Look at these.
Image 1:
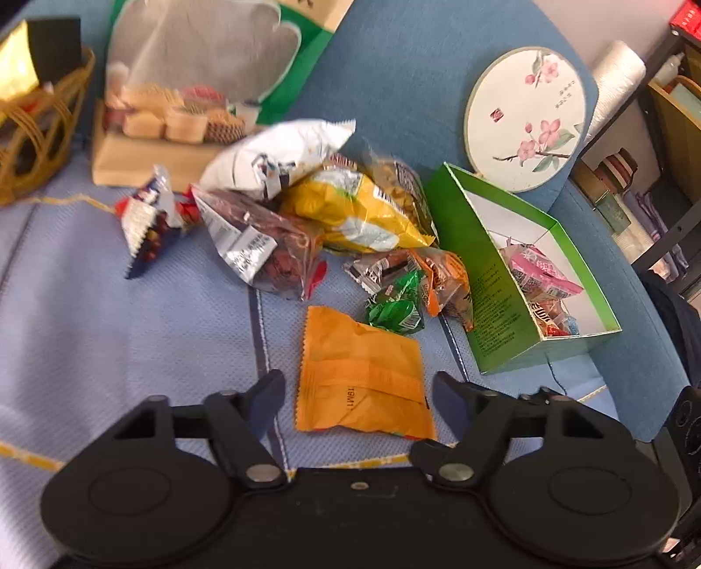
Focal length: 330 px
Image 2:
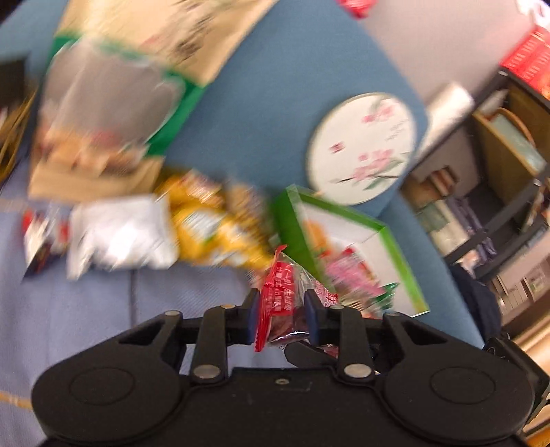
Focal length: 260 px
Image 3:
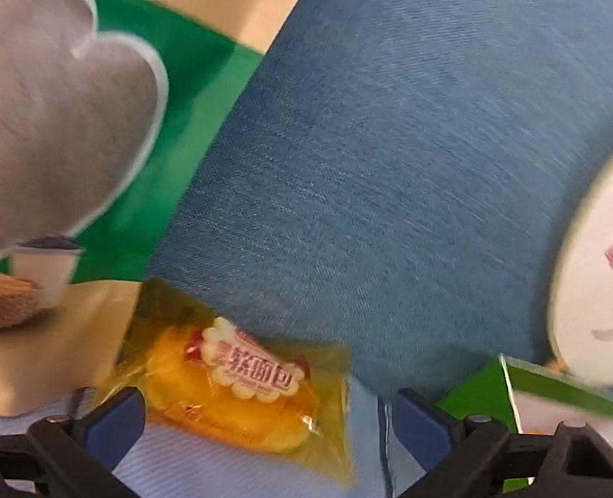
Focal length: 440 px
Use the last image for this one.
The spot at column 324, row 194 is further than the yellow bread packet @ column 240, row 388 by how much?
2.4 cm
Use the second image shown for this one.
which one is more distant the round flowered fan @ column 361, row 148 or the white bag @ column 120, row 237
The round flowered fan
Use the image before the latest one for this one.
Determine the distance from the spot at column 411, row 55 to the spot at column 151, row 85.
48.1 cm
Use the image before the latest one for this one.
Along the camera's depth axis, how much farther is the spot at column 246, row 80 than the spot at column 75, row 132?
10.5 cm
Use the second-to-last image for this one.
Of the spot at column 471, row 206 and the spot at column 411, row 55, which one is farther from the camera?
The spot at column 471, row 206
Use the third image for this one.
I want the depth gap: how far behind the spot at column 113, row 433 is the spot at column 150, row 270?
8.1 cm
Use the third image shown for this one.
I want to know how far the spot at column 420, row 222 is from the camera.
18.8 cm
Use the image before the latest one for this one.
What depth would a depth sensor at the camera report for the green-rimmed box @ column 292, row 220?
32.6 cm
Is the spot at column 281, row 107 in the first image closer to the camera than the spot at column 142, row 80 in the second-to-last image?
Nope
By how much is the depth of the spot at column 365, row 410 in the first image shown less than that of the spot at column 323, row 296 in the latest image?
4.0 cm
